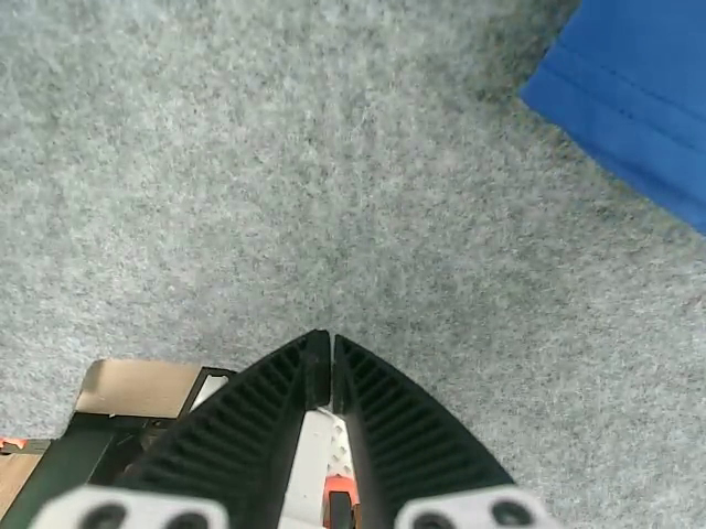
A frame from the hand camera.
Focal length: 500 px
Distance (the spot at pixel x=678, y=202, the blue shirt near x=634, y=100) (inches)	1.6
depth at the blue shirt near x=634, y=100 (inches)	4.8
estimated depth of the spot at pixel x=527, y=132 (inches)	6.2
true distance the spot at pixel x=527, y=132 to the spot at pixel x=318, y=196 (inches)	2.9
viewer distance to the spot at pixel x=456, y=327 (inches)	7.7
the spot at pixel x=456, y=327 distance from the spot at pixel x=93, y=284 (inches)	6.0
